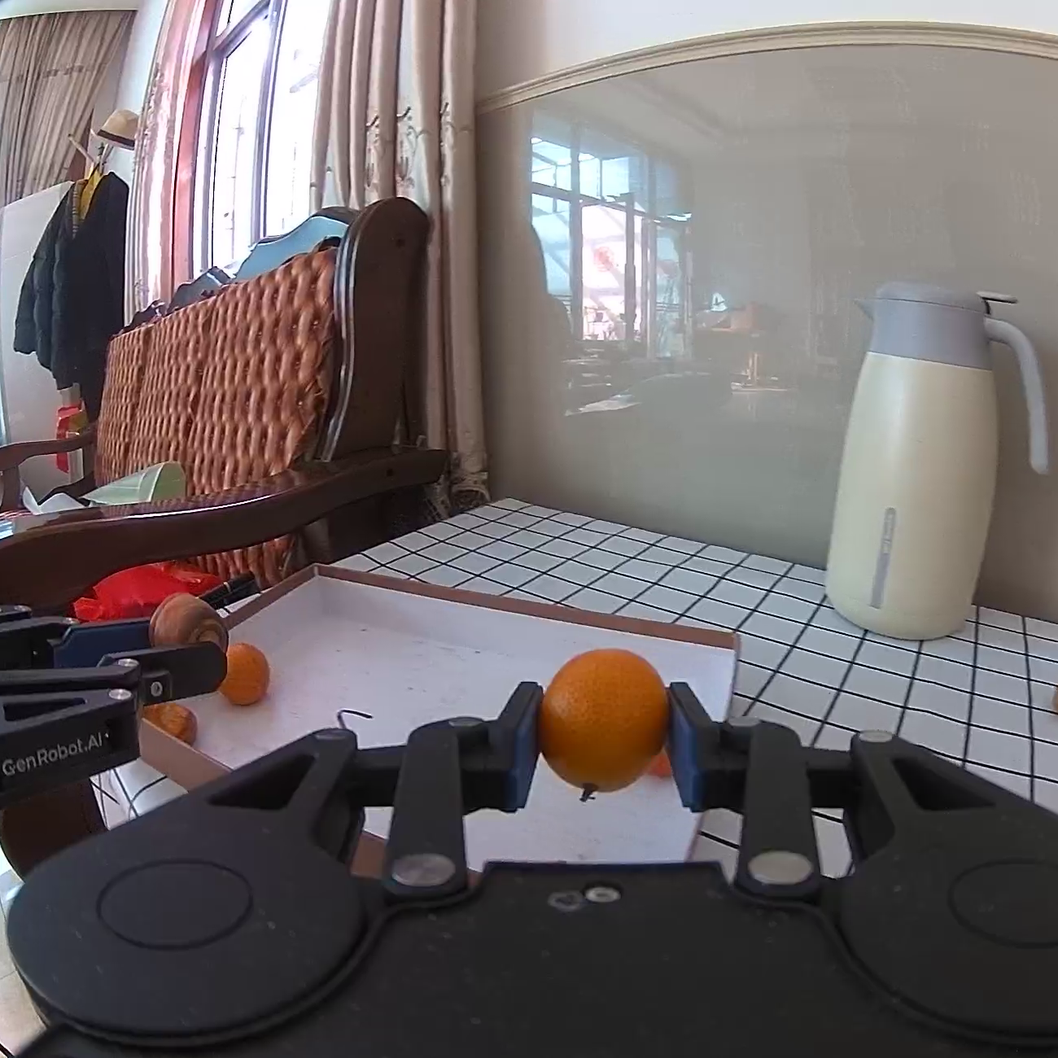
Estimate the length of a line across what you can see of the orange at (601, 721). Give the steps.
True size ≈ 3.2 cm
Edge pixels: (555, 772), (652, 666)
Size in the image = sqrt((652 - 555)^2 + (772 - 666)^2) = 144 px
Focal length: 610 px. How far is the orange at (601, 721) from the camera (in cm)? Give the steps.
Distance = focal length * true size / size in the image = 610 * 3.2 / 144 = 13.6 cm
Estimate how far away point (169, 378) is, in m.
1.04
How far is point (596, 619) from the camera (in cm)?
39.8
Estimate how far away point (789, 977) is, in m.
0.04
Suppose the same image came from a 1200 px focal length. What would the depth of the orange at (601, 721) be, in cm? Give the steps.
Distance = focal length * true size / size in the image = 1200 * 3.2 / 144 = 26.7 cm
